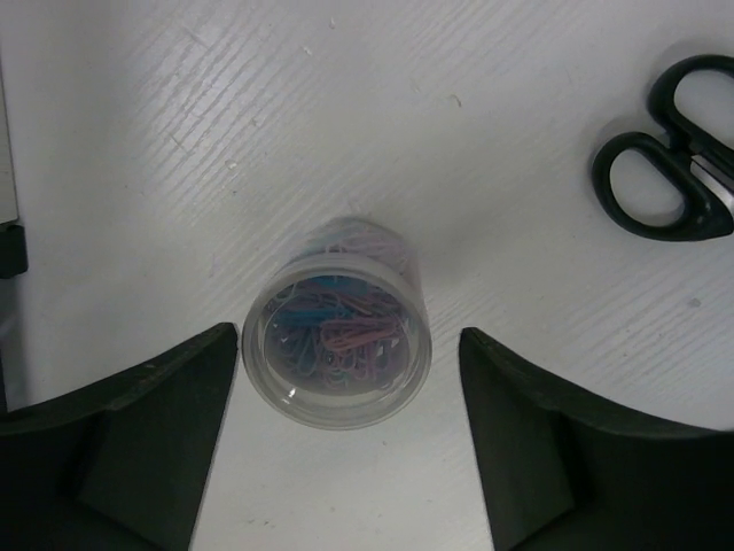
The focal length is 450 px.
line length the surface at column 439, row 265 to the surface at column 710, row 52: 12.0 cm
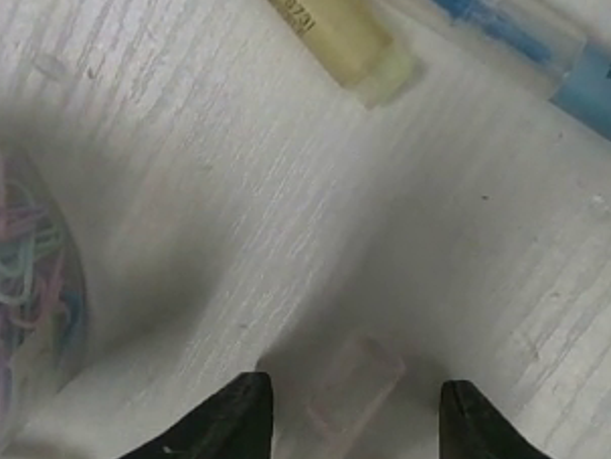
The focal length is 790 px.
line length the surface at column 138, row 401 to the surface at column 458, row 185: 7.2 cm
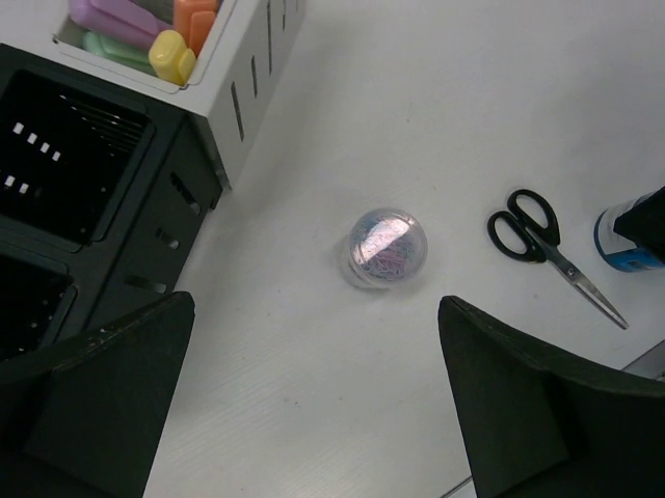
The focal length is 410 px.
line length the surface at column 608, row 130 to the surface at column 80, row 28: 44.8 cm
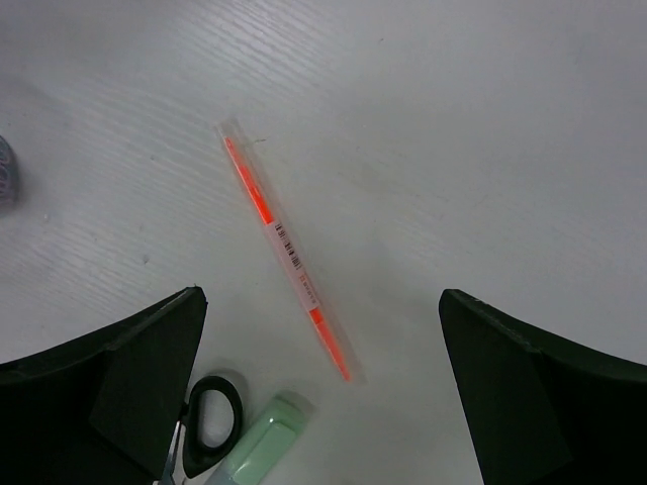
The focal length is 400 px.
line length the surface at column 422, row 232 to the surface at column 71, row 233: 17.7 cm
